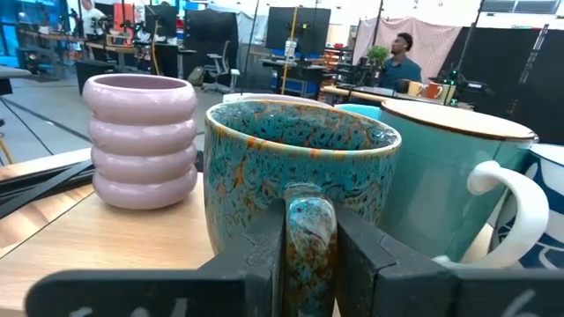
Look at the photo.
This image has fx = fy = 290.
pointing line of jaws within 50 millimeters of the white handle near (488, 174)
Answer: no
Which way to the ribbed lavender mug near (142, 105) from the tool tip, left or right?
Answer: left
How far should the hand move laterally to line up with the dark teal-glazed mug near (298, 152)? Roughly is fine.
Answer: left by 4 millimeters
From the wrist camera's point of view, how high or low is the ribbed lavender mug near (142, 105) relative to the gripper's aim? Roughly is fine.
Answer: up by 19 millimeters
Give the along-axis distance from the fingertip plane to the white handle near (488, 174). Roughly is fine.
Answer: 51 millimeters
